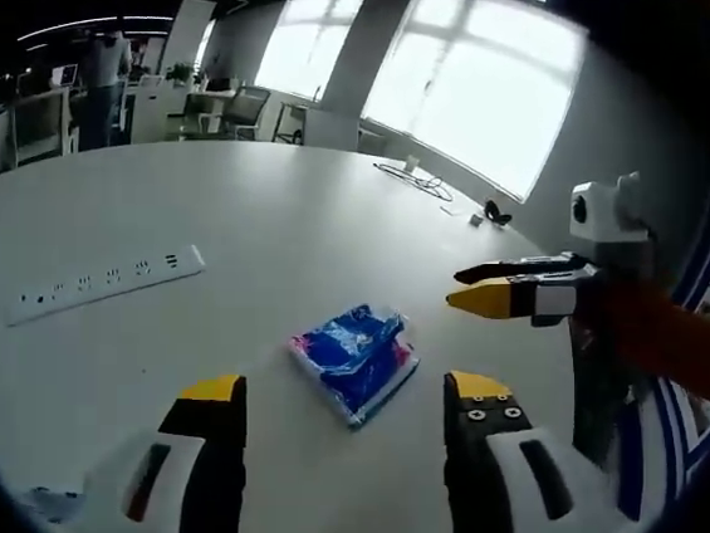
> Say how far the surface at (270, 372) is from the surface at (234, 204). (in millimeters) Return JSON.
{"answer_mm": 333}
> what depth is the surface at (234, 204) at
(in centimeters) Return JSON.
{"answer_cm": 44.0}
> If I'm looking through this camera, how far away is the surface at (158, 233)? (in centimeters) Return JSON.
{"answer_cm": 30.2}
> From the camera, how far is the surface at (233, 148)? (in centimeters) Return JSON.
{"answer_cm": 69.4}
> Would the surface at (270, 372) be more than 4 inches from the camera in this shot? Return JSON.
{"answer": true}
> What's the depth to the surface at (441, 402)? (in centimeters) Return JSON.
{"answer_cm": 26.6}
